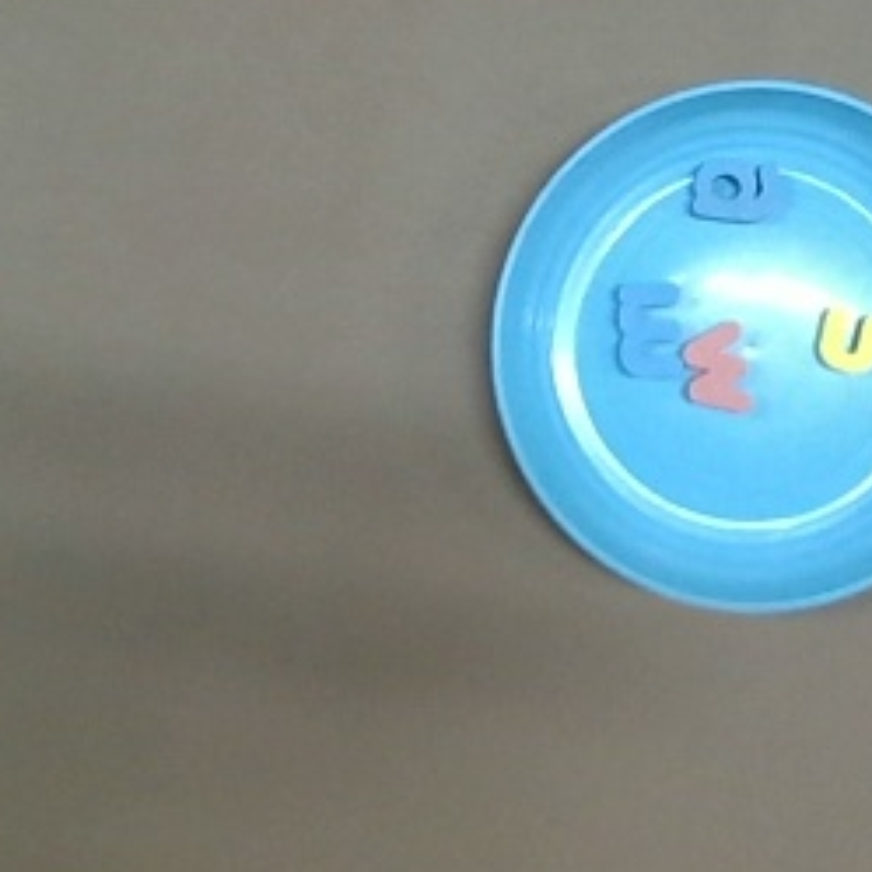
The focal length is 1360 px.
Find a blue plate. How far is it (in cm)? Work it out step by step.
Location: (758, 295)
Endpoints: (758, 82), (758, 611)
Size in pixels = 611 − 82 = 529 px
Physical size ≈ 19.7 cm
Depth = focal length × physical size ÷ size in pixels = 1360 × 19.7 ÷ 529 = 50.6 cm
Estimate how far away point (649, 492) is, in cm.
52.4
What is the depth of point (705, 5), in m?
0.521
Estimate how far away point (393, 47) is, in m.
0.521
